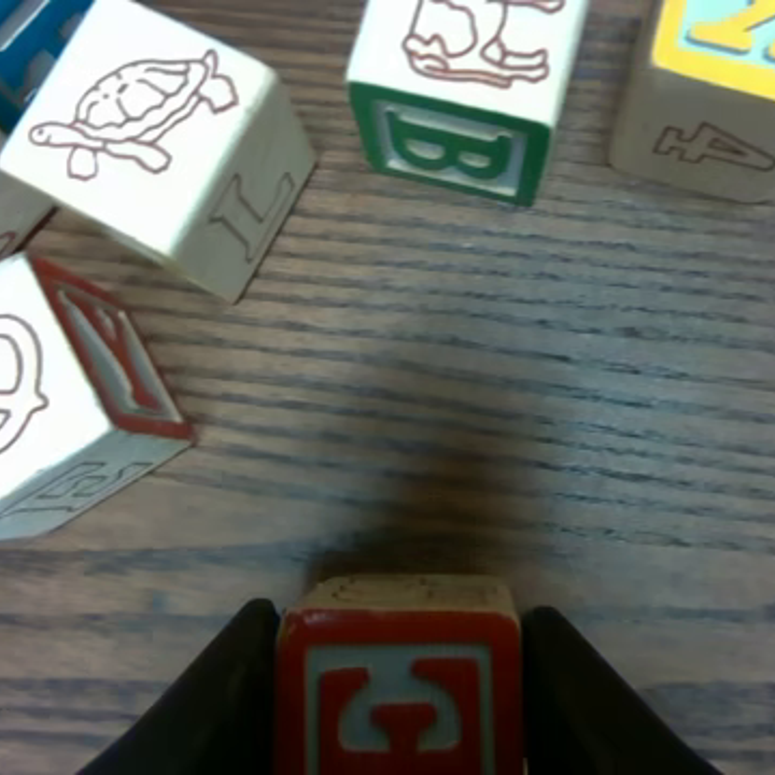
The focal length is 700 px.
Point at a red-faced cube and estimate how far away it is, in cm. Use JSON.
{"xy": [397, 659], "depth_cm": 8.0}
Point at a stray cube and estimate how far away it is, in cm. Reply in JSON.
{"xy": [9, 401], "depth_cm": 9.1}
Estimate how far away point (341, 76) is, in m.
0.13
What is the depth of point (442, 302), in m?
0.12
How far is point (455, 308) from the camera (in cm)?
11.9
